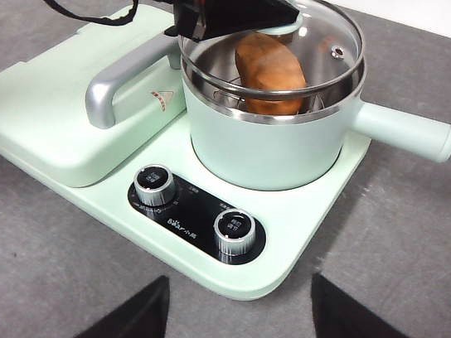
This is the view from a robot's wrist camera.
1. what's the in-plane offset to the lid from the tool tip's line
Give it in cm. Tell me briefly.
3.7 cm right and 6.1 cm up should do it.
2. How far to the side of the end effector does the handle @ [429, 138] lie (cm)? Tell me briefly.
From here, 15.1 cm right.
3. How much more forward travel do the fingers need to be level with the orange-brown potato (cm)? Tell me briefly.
23.7 cm ahead.
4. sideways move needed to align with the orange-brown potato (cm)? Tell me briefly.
Close to 2.3 cm right.
